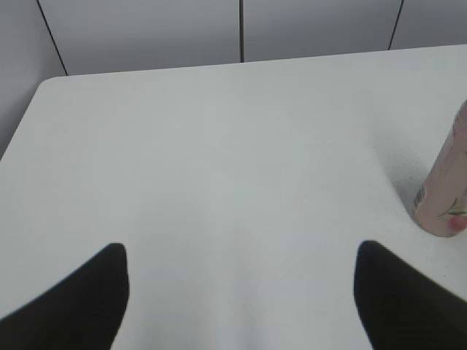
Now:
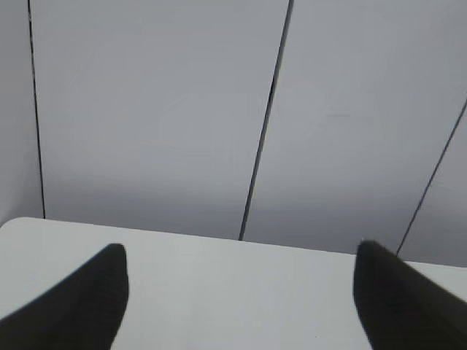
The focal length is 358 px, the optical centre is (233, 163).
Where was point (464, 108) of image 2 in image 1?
out of view
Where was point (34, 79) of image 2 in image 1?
out of view
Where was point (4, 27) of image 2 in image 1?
out of view
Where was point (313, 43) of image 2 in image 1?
out of view
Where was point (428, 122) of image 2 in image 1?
out of view
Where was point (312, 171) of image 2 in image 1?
out of view
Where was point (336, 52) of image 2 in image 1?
out of view
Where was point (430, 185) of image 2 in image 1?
out of view
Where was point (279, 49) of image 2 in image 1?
out of view
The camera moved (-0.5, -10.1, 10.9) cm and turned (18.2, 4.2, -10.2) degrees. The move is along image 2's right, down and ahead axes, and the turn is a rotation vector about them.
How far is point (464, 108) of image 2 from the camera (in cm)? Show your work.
Same point in image 1: out of view, so can't triangulate
Depth by eye ≈ 57.5 cm
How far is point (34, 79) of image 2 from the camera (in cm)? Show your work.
Same point in image 1: out of view, so can't triangulate
Depth by eye ≈ 54.2 cm
